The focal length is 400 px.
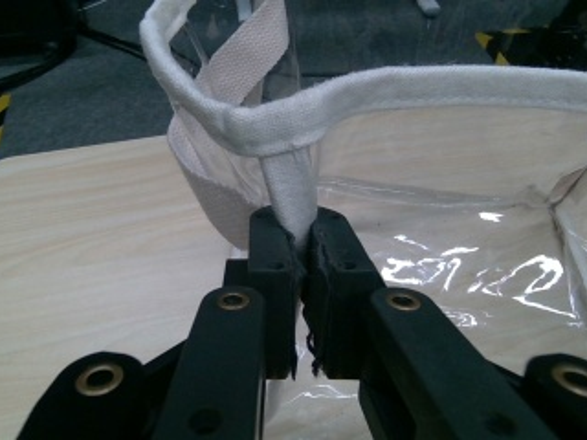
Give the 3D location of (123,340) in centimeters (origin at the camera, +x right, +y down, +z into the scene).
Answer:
(-10.9, 7.7, 24.7)

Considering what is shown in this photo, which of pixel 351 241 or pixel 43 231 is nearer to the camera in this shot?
pixel 351 241

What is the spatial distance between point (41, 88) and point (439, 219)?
1.458 metres

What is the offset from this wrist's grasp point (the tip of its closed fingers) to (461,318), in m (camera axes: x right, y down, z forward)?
(0.111, 0.058, 0.161)

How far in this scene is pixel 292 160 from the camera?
0.091 metres

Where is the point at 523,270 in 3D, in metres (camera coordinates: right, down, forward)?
(0.164, 0.036, 0.298)

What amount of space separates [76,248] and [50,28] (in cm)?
144.3

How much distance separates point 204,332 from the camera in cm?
6.3

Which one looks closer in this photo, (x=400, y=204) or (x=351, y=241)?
(x=351, y=241)

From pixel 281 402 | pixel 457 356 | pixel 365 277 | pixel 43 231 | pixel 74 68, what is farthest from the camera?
pixel 74 68

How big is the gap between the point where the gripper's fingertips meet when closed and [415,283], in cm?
19.6

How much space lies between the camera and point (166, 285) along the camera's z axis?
0.887 feet

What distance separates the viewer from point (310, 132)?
0.089 meters

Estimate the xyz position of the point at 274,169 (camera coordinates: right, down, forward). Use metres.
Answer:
(-0.005, -0.011, 0.091)

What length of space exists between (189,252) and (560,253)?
0.895 ft

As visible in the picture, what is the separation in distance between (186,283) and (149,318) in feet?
0.109

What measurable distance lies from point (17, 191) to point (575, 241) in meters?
0.437

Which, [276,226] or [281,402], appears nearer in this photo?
[276,226]

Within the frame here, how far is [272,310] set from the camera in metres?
0.081

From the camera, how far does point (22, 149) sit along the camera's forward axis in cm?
114.8

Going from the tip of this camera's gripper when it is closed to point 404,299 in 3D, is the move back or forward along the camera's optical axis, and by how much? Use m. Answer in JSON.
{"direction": "back", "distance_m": 0.038}

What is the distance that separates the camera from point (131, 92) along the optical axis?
131.7 centimetres

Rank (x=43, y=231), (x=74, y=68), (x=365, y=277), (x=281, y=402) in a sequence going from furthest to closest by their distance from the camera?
(x=74, y=68) > (x=43, y=231) > (x=281, y=402) > (x=365, y=277)

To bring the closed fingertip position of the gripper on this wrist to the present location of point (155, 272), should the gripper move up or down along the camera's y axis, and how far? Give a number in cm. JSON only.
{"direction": "down", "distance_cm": 2.9}

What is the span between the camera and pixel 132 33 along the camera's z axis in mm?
1515

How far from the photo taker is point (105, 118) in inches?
48.94

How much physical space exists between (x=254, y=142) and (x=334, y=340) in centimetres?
4.5
